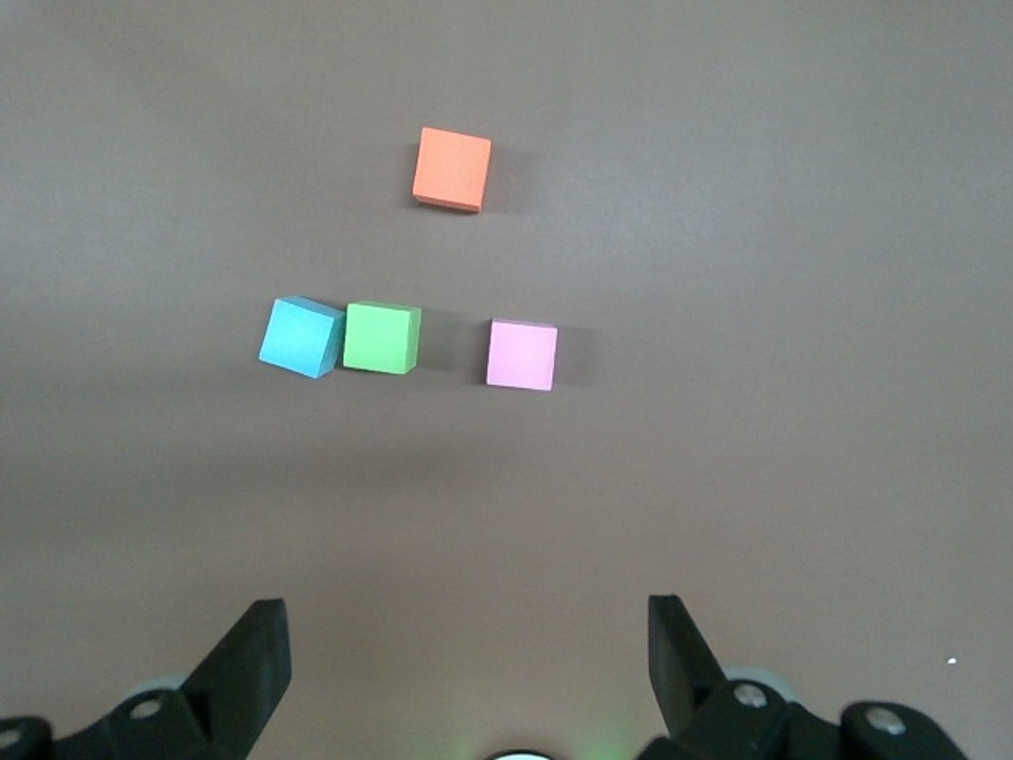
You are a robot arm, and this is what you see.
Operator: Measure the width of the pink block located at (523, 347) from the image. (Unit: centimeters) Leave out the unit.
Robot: 6.3
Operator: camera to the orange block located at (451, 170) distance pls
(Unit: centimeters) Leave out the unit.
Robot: 55.2
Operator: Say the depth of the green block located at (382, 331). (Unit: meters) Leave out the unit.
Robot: 0.574
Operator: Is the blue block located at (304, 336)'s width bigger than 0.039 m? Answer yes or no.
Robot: Yes
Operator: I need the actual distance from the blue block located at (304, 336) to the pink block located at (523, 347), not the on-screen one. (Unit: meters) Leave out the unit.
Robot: 0.206
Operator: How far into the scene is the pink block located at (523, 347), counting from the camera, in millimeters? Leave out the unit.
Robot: 578
